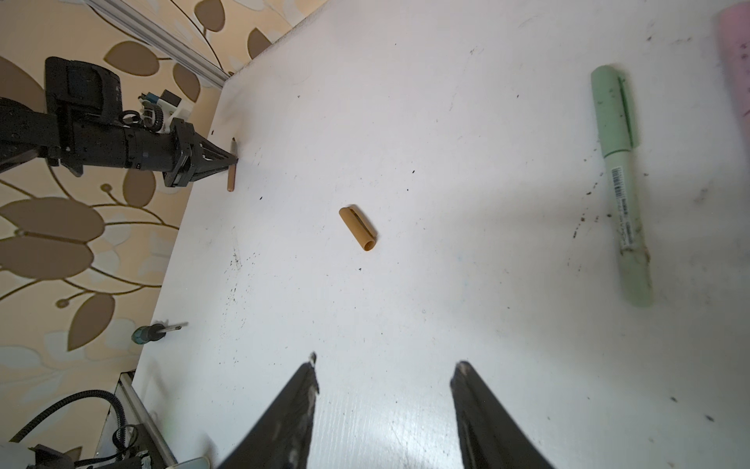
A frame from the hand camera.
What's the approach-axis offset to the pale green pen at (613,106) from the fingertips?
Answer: 10.9 cm
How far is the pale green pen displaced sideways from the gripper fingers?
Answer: 14.1 cm to the right
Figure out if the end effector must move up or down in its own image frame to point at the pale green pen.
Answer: Up
